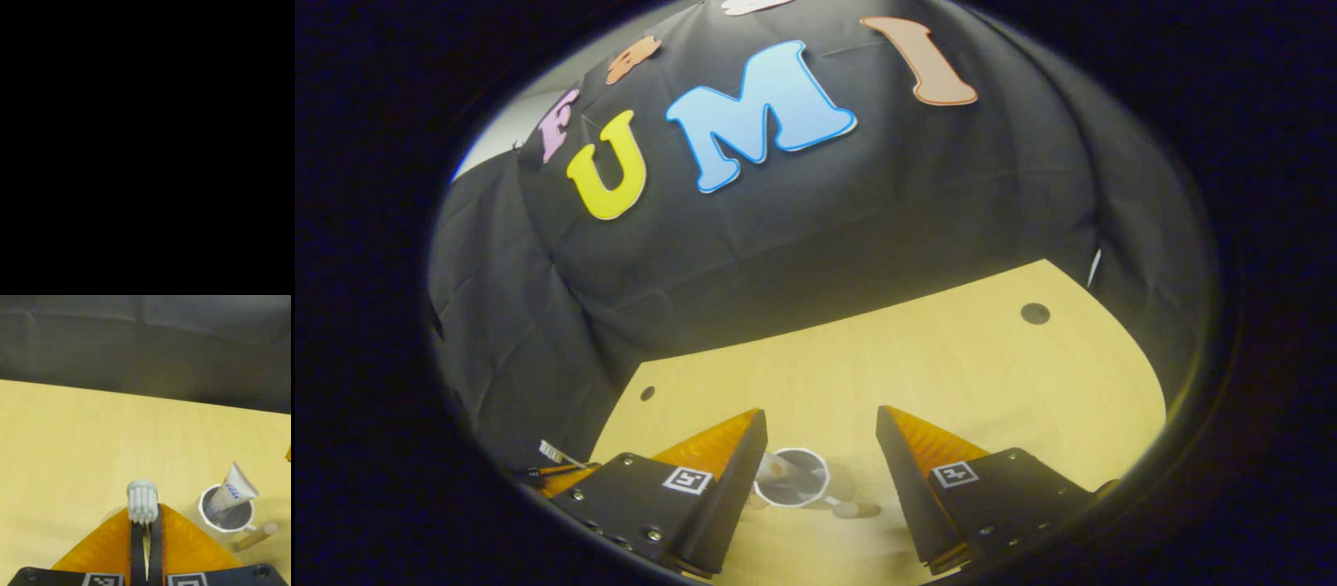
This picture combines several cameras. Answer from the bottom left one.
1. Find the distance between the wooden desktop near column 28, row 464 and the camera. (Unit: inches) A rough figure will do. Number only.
16
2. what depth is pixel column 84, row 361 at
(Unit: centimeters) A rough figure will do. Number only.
63
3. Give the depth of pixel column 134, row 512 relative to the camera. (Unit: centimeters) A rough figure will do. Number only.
13
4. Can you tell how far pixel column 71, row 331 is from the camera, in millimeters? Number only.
576
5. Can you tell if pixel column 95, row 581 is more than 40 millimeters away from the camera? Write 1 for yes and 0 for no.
1
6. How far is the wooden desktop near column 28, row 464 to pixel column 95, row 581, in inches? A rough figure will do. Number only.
16
